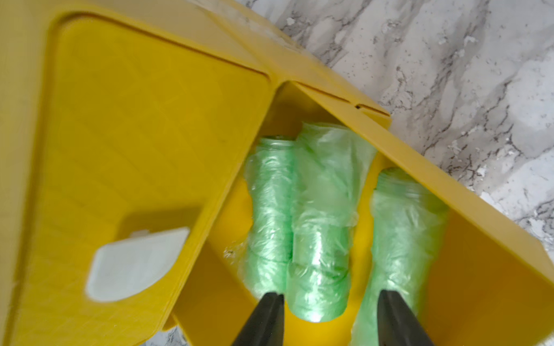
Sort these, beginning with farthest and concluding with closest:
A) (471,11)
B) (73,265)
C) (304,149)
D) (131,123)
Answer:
(471,11), (304,149), (73,265), (131,123)

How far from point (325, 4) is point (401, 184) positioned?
22.9 centimetres

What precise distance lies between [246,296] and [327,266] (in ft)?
0.345

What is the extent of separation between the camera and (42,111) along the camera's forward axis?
0.082 m

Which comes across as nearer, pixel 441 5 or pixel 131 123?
pixel 131 123

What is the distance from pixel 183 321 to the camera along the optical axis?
0.696 ft

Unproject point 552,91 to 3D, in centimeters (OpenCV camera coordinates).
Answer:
(18.8, -5.1, 15.4)

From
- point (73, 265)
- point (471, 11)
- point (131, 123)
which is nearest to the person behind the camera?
point (131, 123)

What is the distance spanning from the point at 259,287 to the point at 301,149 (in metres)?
0.090

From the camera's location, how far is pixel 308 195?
0.157 meters

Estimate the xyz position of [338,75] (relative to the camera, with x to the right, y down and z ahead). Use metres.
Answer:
(0.062, -0.091, 0.259)

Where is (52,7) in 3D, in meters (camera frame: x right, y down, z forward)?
(-0.052, -0.037, 0.072)

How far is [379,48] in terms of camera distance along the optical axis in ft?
0.780

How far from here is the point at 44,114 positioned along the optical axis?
83 millimetres

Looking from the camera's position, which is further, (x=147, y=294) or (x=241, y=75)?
(x=147, y=294)

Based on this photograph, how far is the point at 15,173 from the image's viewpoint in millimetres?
96

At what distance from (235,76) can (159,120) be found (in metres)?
0.030

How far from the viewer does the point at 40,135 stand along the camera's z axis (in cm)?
8.6

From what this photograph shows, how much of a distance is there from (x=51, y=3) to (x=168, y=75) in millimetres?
29

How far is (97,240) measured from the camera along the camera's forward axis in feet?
0.395

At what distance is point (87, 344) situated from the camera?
0.531ft

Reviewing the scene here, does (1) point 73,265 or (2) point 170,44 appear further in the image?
(1) point 73,265

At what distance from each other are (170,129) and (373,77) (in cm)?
20.1
